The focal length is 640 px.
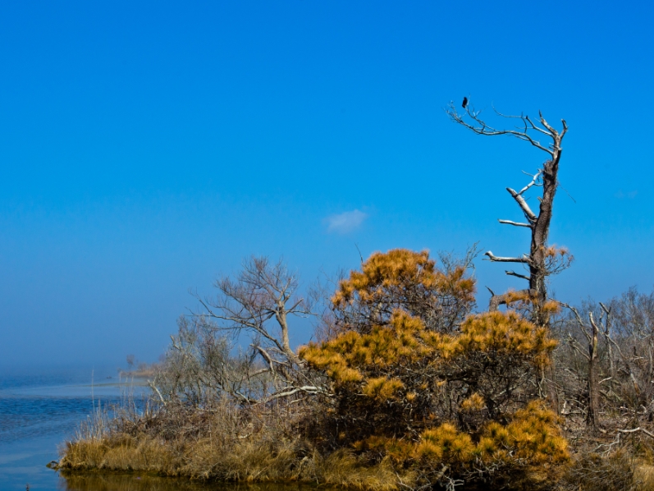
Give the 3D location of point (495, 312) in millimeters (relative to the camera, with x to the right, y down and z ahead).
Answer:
(3017, 1202, 11390)

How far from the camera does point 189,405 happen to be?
17.5 meters

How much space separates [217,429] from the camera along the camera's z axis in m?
14.9

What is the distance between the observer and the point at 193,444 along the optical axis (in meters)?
15.4

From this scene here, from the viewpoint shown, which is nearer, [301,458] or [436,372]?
[436,372]

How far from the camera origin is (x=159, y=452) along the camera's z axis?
15631 millimetres

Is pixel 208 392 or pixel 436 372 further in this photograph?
pixel 208 392

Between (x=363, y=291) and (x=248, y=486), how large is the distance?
5072 mm

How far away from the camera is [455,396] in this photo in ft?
42.0

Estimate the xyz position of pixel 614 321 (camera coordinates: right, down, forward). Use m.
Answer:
(12.28, 3.25, 27.12)

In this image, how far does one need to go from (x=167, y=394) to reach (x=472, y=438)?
11.6 metres

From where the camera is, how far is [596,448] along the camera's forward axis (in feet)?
40.2

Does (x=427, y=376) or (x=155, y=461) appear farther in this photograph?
(x=155, y=461)

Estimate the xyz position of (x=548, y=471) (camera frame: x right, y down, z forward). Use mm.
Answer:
(4124, 4209, 11856)

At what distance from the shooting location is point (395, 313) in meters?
12.2

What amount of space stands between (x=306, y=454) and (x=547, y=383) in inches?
213

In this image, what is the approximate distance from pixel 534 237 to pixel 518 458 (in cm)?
512

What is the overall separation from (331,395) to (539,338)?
13.5ft

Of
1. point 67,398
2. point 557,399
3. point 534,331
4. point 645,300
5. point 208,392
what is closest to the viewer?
point 534,331

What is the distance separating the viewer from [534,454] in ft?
36.2

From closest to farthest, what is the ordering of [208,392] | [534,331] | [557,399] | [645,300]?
[534,331] < [557,399] < [208,392] < [645,300]

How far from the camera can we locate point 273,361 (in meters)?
17.3

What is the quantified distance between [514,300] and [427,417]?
2.92 meters
